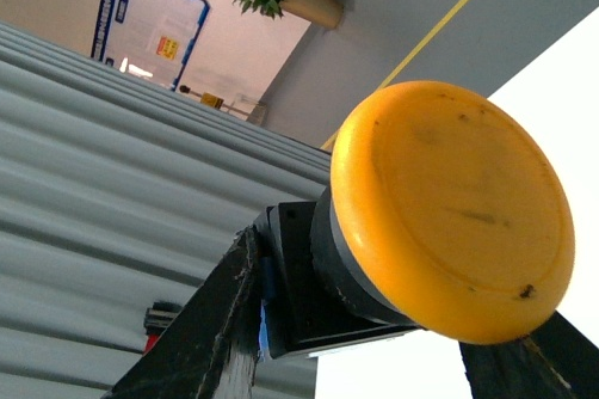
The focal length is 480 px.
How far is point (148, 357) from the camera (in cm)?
6.4
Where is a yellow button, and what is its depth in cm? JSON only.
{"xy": [452, 212], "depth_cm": 6.1}
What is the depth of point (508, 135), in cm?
7.0
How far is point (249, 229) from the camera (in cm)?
9.4
